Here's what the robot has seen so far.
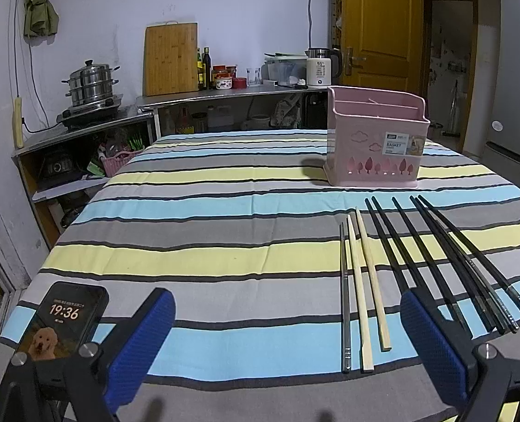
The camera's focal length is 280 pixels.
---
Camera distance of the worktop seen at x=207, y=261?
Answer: 10.8 inches
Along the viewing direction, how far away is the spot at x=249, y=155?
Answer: 20.0 inches
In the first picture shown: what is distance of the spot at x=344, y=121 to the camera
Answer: 14.2 inches
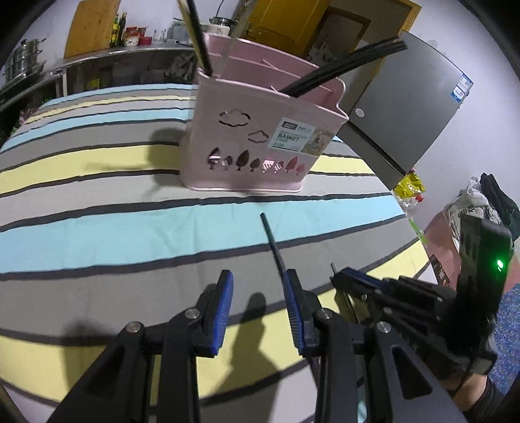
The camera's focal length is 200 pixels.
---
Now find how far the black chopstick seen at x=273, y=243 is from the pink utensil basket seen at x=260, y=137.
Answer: 3.7 inches
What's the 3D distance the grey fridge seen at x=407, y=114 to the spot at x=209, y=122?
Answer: 45.4 inches
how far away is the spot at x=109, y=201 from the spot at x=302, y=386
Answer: 8.7 inches
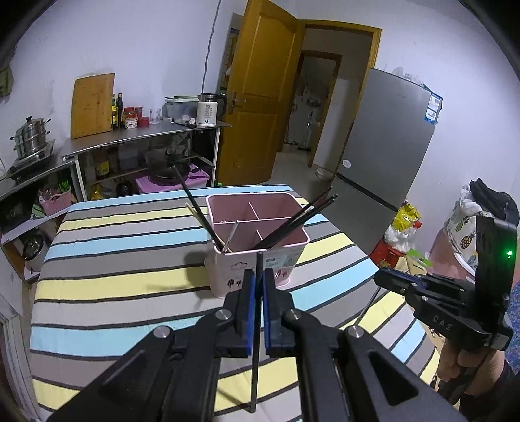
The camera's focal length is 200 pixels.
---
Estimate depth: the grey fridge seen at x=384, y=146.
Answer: 37.1 inches
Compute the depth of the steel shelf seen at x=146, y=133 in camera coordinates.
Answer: 38.7 inches
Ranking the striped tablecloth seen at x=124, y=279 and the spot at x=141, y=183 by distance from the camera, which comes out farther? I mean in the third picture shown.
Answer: The spot at x=141, y=183
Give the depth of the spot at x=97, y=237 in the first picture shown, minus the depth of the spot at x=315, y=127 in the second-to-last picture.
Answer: 5.8 inches
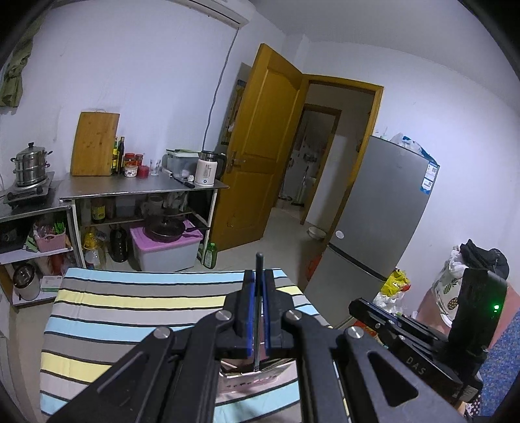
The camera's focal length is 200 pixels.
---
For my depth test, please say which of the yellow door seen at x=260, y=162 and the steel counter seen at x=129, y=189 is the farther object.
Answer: The yellow door
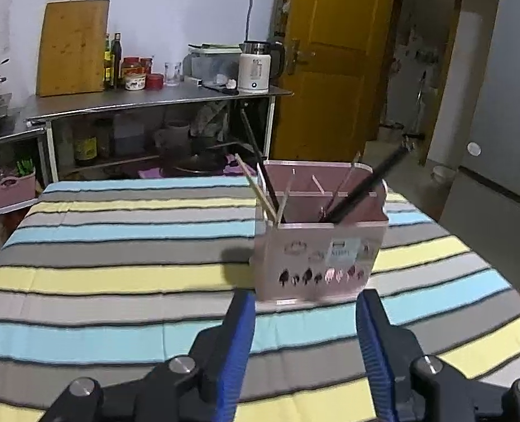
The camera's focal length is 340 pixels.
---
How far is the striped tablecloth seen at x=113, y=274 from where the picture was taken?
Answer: 16.1 inches
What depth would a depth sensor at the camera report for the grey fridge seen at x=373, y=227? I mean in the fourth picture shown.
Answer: 42.5 inches
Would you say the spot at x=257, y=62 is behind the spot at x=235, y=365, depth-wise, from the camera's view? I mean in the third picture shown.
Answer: Yes
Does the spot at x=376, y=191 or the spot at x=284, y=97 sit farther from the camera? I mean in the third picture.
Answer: The spot at x=284, y=97
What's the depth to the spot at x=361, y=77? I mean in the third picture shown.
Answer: 77.9 inches
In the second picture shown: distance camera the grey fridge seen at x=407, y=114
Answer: 28.8 inches
